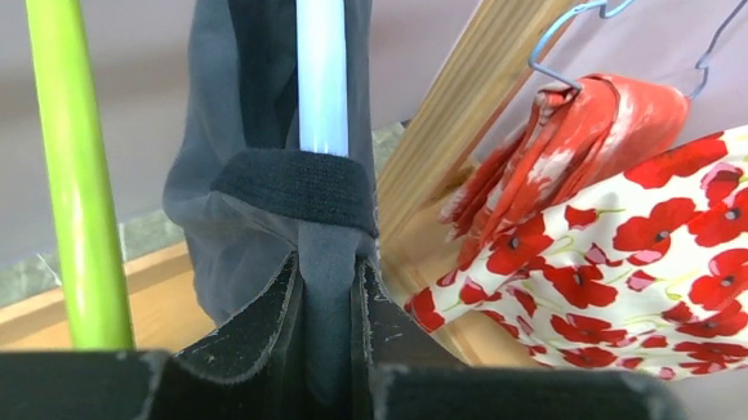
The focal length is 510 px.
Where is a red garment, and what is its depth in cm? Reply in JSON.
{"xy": [595, 132], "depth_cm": 42.6}
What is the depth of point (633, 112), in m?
0.43
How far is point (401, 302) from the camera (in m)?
0.67
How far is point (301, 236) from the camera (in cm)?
11.9
